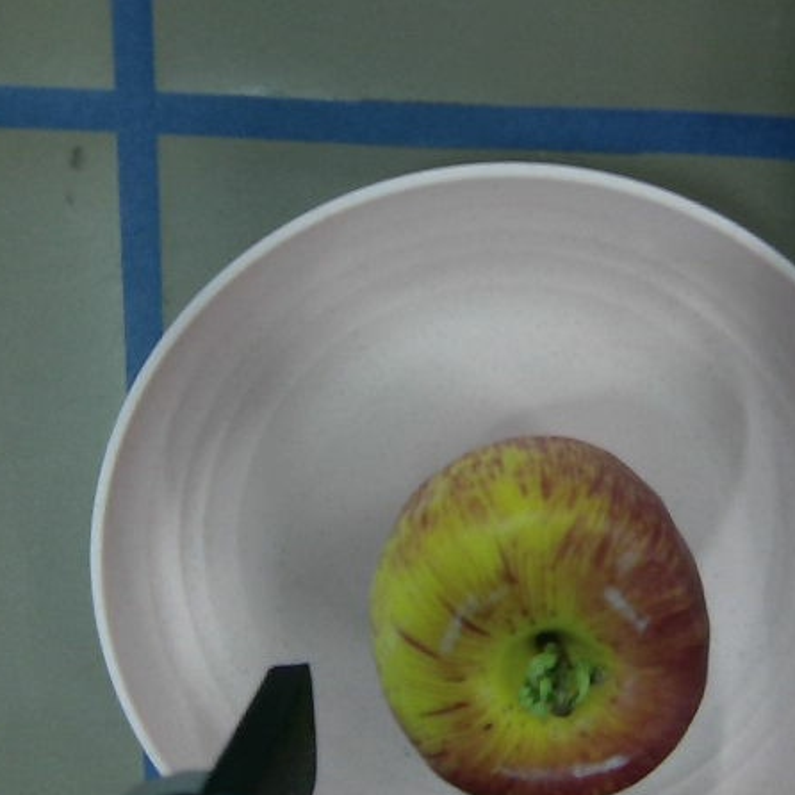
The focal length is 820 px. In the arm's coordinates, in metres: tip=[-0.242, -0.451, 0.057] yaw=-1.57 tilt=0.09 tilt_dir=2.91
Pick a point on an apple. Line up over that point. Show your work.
Apple: at (539, 614)
Where the gripper would land: (558, 680)
Error right in the image: about -0.004 m
Error up in the image: about 0.018 m
Image right, in the arm's axes = (cos(yaw), sin(yaw)) = (cos(-1.57), sin(-1.57)) = (0.001, -1.000)
Image up, in the arm's axes = (-sin(yaw), cos(yaw)) = (1.000, 0.001)
Move = error right * image right + error up * image up = -0.004 * (0.001, -1.000) + 0.018 * (1.000, 0.001) = (0.018, 0.004) m
Target = tip + move = (-0.242, -0.451) + (0.018, 0.004) = (-0.224, -0.447) m
Distance to move = sqrt(0.018^2 + 0.004^2) = 0.018 m
Lined up to begin with (within 0.02 m)? 0.018 < 0.02, so yes
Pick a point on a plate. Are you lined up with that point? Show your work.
Plate: at (448, 311)
Where the gripper would land: (558, 680)
Error right in the image: about -0.025 m
Error up in the image: about 0.066 m
Image right, in the arm's axes = (cos(yaw), sin(yaw)) = (cos(-1.57), sin(-1.57)) = (0.001, -1.000)
Image up, in the arm's axes = (-sin(yaw), cos(yaw)) = (1.000, 0.001)
Move = error right * image right + error up * image up = -0.025 * (0.001, -1.000) + 0.066 * (1.000, 0.001) = (0.066, 0.025) m
Target = tip + move = (-0.242, -0.451) + (0.066, 0.025) = (-0.176, -0.426) m
Distance to move = sqrt(0.066^2 + 0.025^2) = 0.071 m
Lined up (within 0.02 m)? 0.071 >= 0.02, so no
